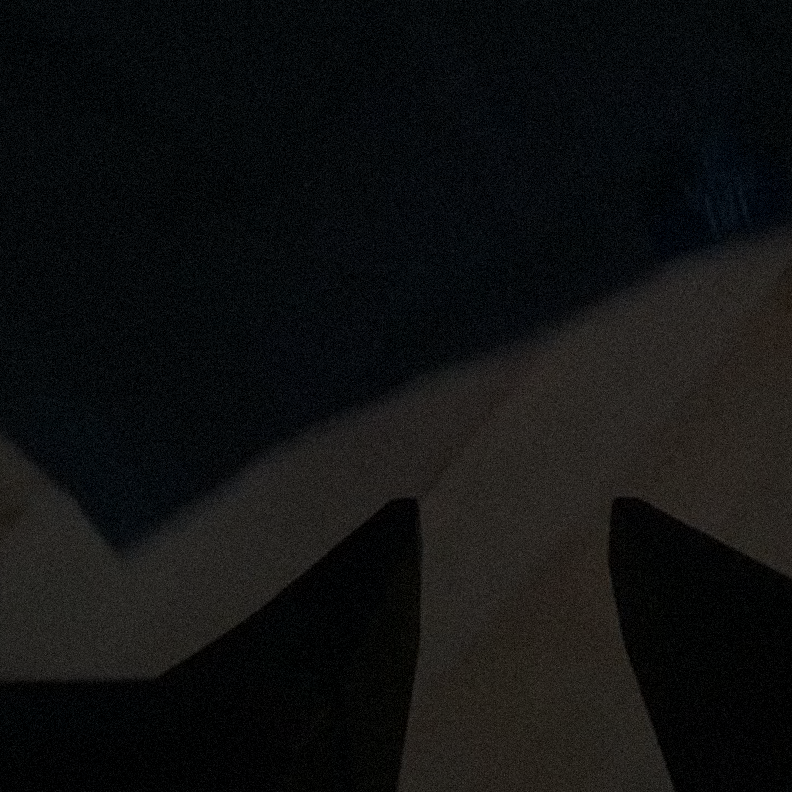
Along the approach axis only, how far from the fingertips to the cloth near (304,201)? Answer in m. 0.095
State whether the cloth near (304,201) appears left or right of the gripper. left
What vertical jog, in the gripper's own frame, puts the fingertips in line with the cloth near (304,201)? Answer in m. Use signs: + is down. -0.042
